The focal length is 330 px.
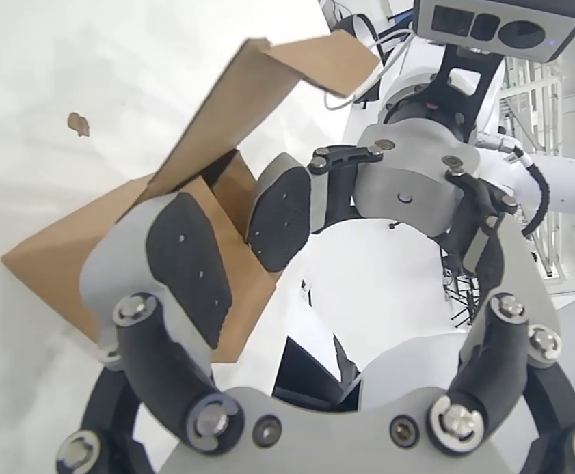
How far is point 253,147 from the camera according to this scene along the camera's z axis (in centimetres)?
33.0

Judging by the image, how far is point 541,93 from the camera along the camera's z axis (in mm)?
4755

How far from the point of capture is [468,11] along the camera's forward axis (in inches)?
4.44

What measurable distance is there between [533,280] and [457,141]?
0.122 m

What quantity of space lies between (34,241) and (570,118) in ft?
23.509

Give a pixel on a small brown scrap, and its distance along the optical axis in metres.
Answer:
(78,124), 0.189 metres

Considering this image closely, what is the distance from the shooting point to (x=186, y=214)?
0.108m

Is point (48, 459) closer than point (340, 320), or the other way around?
point (48, 459)

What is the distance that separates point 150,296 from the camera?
83 millimetres

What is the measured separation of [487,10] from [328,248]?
1.860 m

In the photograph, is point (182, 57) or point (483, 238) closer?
point (483, 238)

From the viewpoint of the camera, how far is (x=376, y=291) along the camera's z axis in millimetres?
2513

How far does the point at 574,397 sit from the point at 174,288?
0.099 m

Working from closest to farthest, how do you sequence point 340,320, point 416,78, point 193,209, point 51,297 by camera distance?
point 193,209 → point 51,297 → point 416,78 → point 340,320

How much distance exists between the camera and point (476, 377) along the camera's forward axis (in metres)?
0.064

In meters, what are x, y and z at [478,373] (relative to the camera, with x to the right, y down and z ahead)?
(0.039, 0.029, 0.065)

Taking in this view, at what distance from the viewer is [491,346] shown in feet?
0.226

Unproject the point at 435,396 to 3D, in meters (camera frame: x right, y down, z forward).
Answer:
(0.029, 0.032, 0.063)
